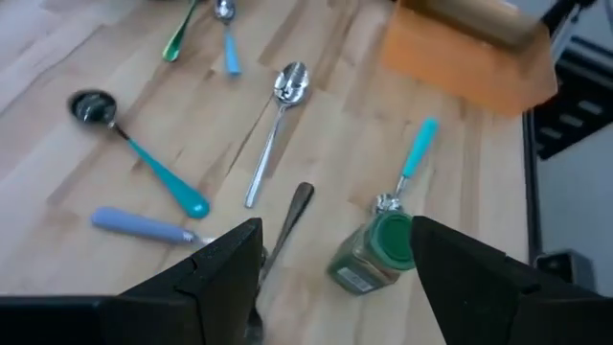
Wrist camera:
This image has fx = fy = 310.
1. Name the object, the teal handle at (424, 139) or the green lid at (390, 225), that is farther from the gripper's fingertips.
teal handle
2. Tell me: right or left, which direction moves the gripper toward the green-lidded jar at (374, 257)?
right
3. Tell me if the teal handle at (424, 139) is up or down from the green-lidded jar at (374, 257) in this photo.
up
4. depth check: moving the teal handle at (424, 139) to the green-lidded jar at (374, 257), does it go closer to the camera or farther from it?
closer
